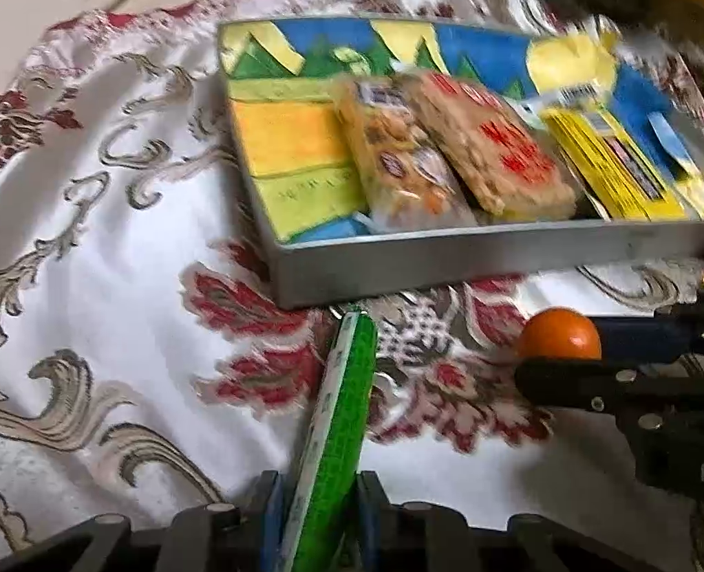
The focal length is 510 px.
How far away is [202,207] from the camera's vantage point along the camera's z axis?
0.246 metres

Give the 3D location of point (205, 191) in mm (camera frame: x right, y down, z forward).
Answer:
(-75, -51, 256)

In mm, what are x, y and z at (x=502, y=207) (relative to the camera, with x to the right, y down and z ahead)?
(69, -37, 226)

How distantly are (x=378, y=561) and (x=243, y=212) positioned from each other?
0.185 metres

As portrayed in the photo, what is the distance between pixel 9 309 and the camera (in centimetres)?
18.2

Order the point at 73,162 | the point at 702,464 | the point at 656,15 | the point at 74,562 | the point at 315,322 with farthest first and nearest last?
the point at 656,15
the point at 73,162
the point at 315,322
the point at 702,464
the point at 74,562

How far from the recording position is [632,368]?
147 millimetres

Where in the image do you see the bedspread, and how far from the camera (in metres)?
(39,271), 0.201 metres

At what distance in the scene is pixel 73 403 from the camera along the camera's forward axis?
0.157 m

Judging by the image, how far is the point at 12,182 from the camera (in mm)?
224

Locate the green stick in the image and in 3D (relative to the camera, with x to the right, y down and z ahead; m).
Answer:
(335, 437), at (-0.005, 0.044, 0.144)

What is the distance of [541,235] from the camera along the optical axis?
0.716 feet

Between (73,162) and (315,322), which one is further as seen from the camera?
(73,162)

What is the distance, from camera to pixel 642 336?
17.8 cm

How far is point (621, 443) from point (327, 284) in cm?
13.4

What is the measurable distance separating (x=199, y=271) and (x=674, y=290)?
242 mm

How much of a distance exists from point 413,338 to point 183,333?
9.4 centimetres

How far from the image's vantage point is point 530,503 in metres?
0.154

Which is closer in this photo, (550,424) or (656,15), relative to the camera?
(550,424)
